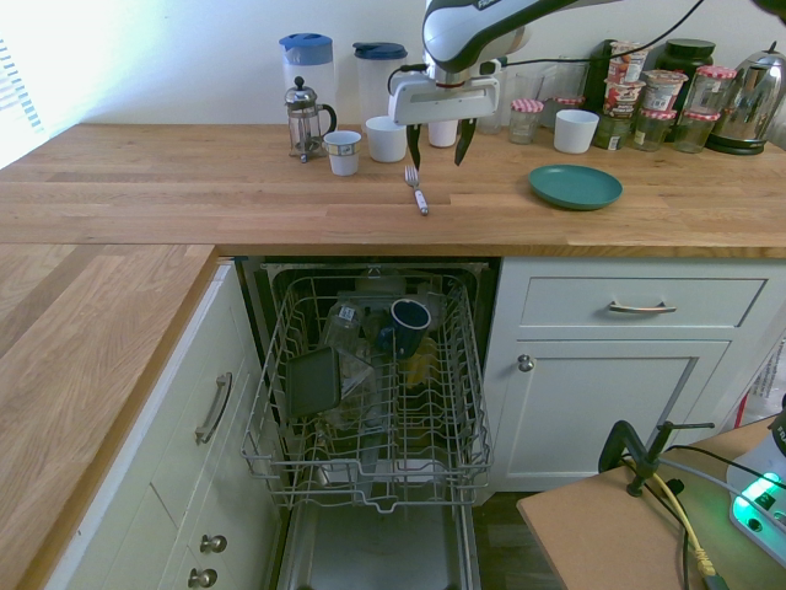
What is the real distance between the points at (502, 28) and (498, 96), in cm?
27.2
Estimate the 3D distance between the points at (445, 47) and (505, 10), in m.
0.094
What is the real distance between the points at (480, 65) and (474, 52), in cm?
17.4
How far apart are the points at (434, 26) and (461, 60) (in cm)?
5.6
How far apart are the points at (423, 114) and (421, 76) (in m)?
0.062
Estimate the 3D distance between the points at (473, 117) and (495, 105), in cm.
4.4
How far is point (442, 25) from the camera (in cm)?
64.4
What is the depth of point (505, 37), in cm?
68.3
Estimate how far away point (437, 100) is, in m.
0.846
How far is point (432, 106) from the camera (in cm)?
85.1
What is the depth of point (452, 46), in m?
0.651
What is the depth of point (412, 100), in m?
0.835
